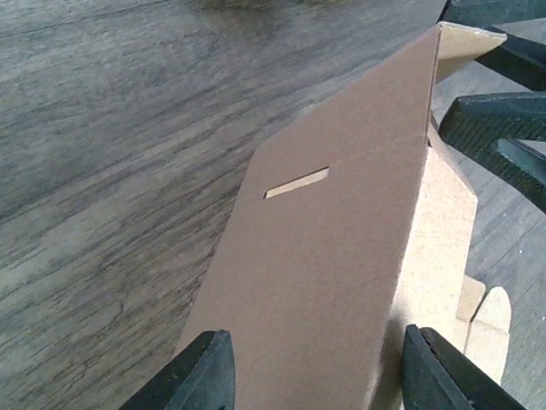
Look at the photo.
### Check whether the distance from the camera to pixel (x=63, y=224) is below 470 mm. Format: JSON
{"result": true}

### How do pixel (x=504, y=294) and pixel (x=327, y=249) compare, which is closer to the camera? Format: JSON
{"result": "pixel (x=327, y=249)"}

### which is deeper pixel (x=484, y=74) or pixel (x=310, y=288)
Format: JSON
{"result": "pixel (x=484, y=74)"}

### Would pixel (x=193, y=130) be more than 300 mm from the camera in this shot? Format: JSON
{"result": false}

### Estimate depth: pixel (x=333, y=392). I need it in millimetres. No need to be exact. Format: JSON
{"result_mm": 96}

